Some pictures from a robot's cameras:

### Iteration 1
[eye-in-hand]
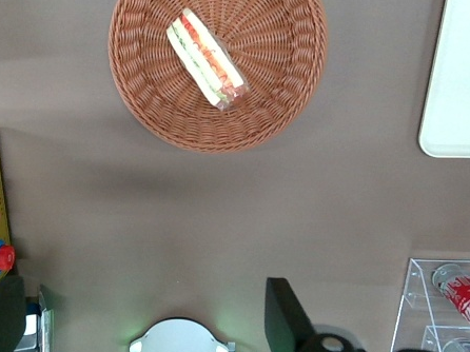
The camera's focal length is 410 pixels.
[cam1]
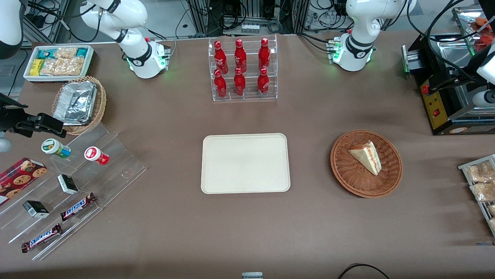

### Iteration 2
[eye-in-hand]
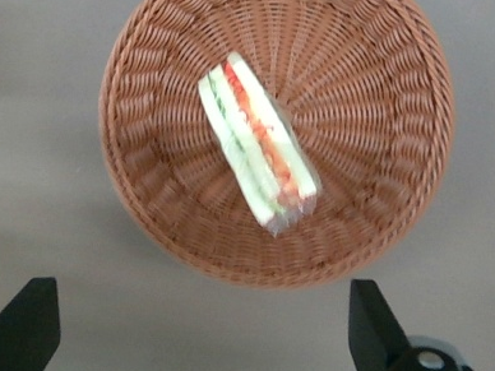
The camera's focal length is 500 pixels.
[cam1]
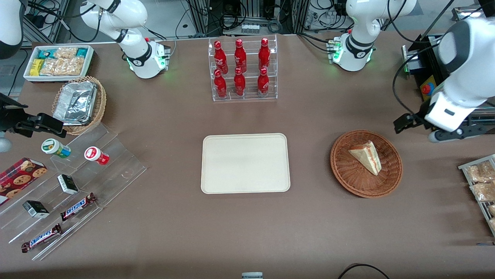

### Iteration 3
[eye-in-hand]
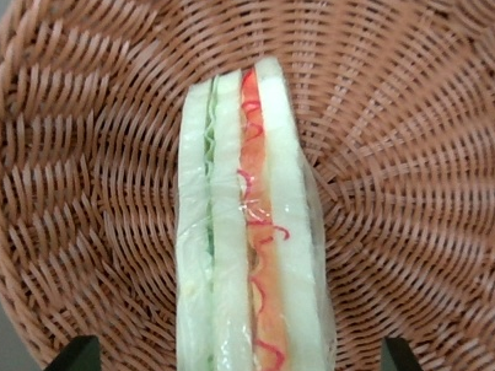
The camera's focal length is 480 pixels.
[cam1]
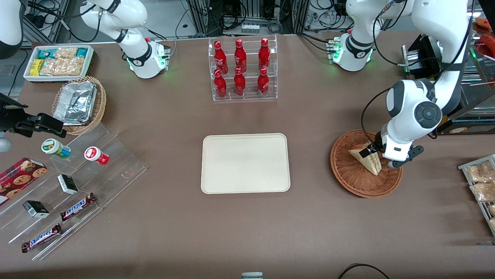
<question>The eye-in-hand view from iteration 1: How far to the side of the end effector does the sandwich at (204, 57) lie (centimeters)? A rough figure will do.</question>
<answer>right 5 cm</answer>
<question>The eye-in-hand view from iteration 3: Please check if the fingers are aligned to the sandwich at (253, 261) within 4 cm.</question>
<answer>yes</answer>
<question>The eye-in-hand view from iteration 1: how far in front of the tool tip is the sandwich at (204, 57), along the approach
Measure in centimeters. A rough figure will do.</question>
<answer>38 cm</answer>
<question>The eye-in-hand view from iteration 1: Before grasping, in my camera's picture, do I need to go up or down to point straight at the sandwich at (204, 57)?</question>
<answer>up</answer>
